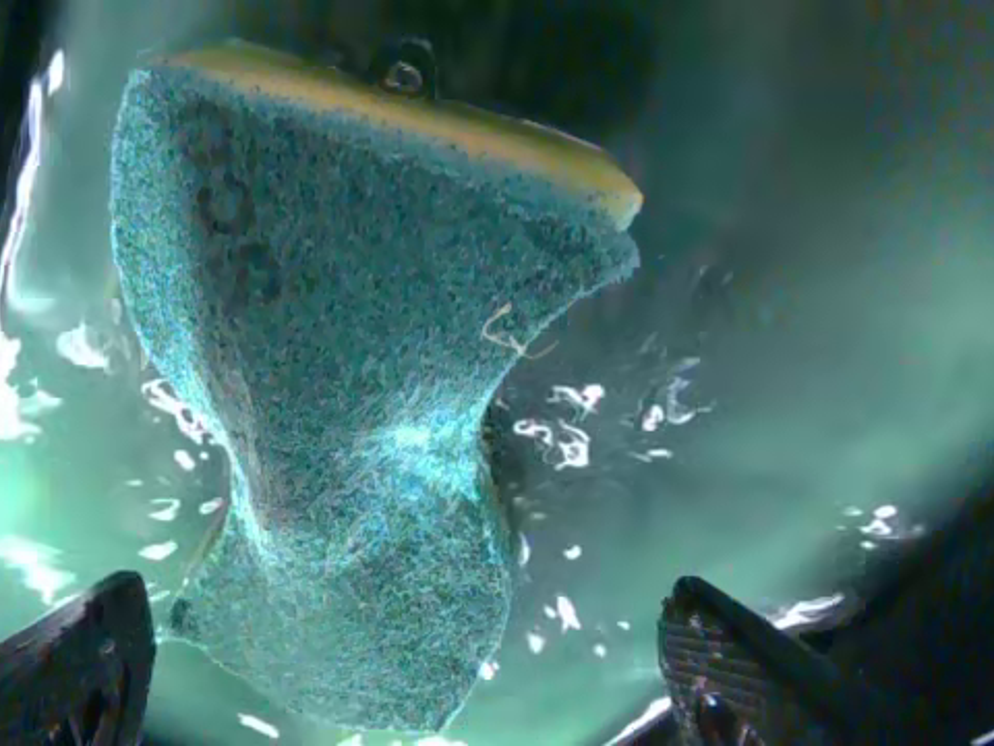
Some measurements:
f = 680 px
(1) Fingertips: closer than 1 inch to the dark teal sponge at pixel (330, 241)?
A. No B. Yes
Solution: A.
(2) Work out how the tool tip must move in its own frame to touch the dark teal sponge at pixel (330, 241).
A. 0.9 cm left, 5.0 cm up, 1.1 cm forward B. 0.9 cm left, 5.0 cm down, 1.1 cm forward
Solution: A.
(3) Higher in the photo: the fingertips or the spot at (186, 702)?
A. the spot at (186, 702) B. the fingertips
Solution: B.
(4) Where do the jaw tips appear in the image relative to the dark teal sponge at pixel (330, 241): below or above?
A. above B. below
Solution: B.
